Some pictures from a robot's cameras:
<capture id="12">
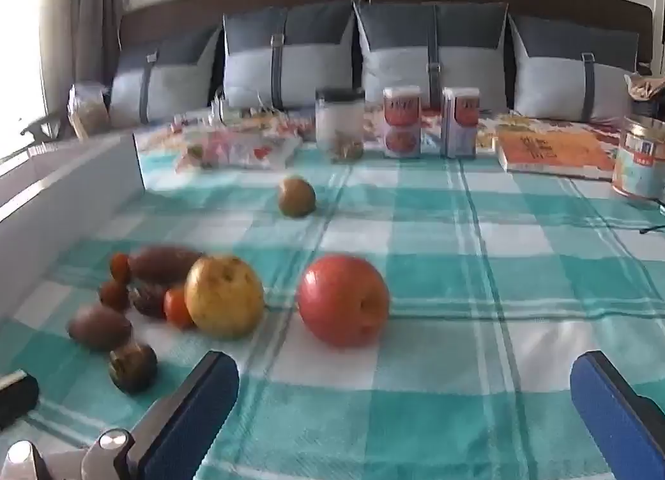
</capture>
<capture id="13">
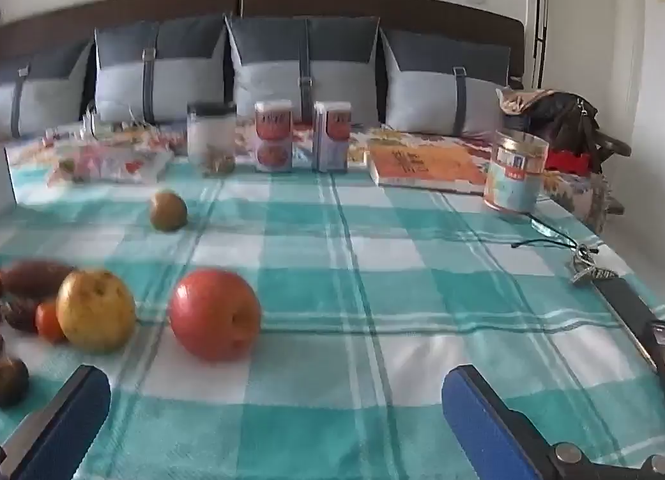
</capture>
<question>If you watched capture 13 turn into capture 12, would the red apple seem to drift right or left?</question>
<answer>Right</answer>
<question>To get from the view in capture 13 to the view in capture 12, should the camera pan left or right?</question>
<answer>Left</answer>
